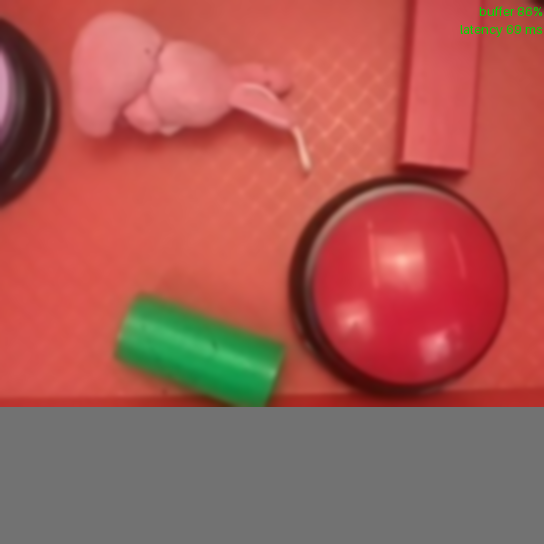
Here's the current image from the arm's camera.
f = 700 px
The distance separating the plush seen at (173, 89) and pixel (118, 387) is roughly 121 millimeters.
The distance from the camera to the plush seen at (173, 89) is 259 millimeters.
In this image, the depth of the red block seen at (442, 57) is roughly 280 millimeters.
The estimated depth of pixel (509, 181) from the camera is 286 millimeters.
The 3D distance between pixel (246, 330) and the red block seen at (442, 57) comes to 133 millimeters.
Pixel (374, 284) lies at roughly 250 millimeters from the camera.
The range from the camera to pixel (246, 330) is 264 millimeters.
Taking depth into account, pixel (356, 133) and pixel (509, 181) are 67 millimeters apart.
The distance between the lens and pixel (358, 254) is 252 millimeters.
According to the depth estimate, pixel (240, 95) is 268 millimeters from the camera.
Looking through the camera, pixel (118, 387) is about 279 millimeters away.
